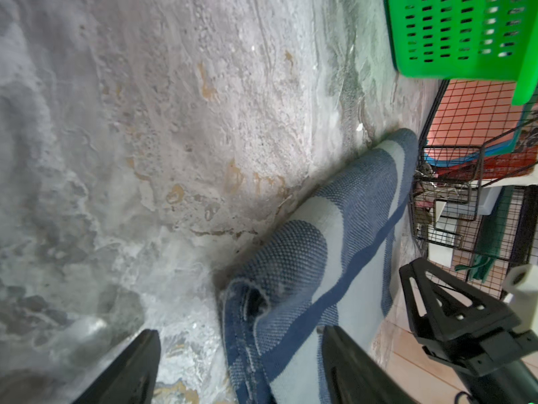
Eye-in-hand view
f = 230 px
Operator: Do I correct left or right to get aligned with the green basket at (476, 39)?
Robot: Right, judging by the image.
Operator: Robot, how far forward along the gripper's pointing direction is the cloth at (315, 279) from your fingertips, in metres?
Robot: It's 0.035 metres.
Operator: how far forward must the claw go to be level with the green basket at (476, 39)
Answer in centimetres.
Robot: Approximately 14.3 centimetres.
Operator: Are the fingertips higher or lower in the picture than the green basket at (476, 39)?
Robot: The fingertips are lower in the picture.
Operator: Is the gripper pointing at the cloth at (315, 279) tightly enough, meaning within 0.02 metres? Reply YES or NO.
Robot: NO
